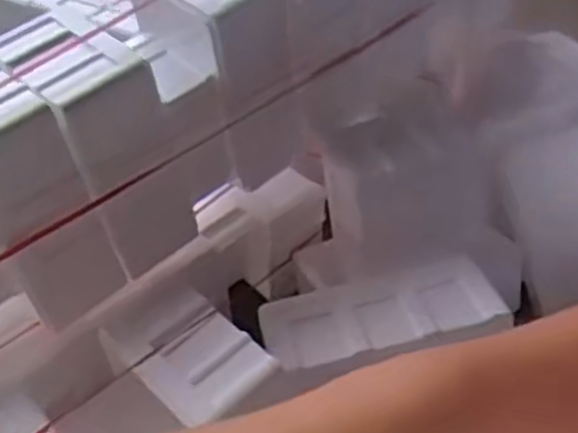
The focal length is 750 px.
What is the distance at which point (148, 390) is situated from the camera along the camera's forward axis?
3.403 ft

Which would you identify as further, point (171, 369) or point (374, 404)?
point (171, 369)

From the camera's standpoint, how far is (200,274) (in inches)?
56.83

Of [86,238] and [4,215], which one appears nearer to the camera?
[4,215]

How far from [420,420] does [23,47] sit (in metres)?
1.073

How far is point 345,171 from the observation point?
4.402 ft

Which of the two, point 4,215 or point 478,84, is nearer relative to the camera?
point 4,215

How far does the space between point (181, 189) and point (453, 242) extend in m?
0.555

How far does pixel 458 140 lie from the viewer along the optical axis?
1357 millimetres

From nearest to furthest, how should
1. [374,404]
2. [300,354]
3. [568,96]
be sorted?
[374,404], [300,354], [568,96]

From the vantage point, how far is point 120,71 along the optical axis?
108.9cm

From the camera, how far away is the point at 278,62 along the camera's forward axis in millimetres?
1256

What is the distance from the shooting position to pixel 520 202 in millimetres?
1446

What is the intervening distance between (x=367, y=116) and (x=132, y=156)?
0.444m

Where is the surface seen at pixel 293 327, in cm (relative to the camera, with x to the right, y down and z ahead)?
(0.8, 18.3, 123.5)

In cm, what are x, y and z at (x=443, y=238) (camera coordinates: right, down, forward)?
(30.4, 4.4, 146.6)

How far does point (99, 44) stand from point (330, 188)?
485 millimetres

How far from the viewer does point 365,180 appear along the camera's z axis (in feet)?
4.430

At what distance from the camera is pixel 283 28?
3.979 ft

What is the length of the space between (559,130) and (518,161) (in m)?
0.094

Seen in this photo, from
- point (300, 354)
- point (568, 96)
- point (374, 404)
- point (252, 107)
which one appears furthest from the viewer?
point (568, 96)

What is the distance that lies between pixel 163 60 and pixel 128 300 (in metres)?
0.415

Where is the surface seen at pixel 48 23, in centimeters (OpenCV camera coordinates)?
(-37.7, -30.3, 117.4)
